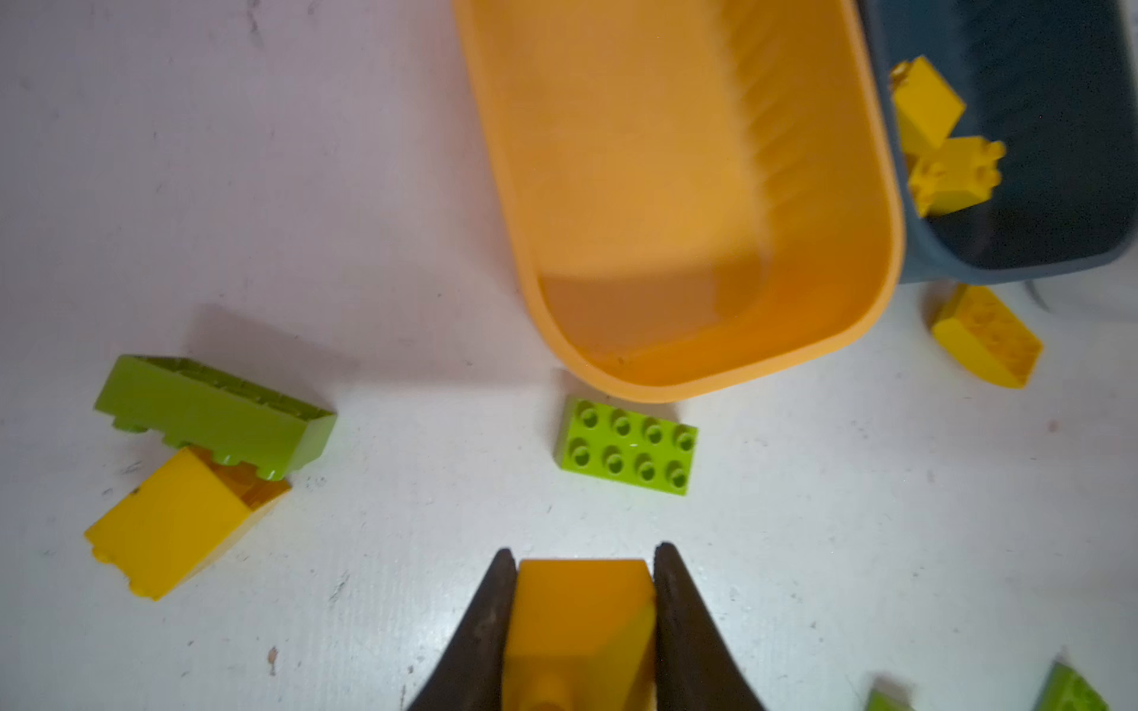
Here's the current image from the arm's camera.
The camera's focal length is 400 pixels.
**Question:** For the green lego at (618, 445) and the yellow plastic brick at (582, 618), whose distance to the camera is larger?
**Answer:** the green lego

**Question:** What is the real-world size of the green lego at (618, 445) at its longest? Report lengths in inches.
**Answer:** 2.6 inches

